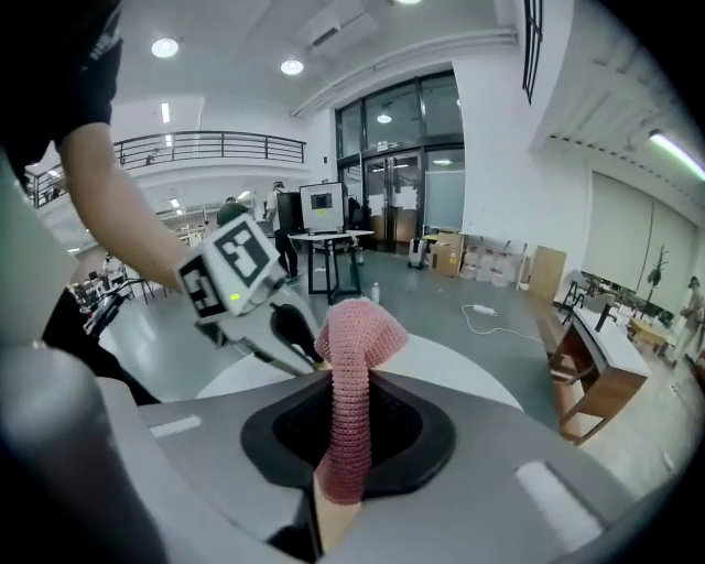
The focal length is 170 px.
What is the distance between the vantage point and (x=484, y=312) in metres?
1.557

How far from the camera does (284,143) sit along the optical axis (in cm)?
408.5

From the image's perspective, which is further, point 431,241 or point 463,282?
point 431,241

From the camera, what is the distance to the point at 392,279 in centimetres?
259.3

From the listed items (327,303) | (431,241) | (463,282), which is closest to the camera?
(327,303)

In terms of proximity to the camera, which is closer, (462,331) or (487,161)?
(462,331)

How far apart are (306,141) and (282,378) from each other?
22.195 ft

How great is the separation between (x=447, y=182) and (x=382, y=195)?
1613mm

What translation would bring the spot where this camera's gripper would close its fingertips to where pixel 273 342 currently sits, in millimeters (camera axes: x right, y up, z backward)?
(-77, -6, -59)

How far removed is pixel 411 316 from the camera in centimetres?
163.7

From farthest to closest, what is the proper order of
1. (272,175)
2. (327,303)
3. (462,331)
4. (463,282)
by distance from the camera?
(272,175), (463,282), (327,303), (462,331)

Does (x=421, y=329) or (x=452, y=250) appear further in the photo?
(x=452, y=250)

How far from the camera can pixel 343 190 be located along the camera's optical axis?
1434 mm

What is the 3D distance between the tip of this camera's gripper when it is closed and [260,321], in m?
0.109

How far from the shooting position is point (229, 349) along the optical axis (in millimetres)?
1238

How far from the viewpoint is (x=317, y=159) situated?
4.463m

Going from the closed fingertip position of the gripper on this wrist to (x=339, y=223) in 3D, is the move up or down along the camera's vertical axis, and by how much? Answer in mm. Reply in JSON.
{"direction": "up", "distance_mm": 677}

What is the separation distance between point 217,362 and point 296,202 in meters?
1.848

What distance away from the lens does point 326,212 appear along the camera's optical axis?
151.7 cm

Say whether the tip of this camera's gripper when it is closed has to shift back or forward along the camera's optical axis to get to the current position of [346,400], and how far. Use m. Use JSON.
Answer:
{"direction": "back", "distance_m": 0.023}

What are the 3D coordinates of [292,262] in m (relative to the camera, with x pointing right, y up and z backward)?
(-0.995, 0.408, -2.668)

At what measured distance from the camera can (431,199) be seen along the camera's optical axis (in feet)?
10.736

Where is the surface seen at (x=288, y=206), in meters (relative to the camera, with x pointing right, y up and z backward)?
(-0.754, 0.950, -1.776)

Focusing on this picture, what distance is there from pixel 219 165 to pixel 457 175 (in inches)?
219.81

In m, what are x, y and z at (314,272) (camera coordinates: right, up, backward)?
(-0.666, 0.257, -2.892)

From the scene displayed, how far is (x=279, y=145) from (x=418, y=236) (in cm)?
499.9

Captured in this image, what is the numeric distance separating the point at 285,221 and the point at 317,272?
117.9 centimetres
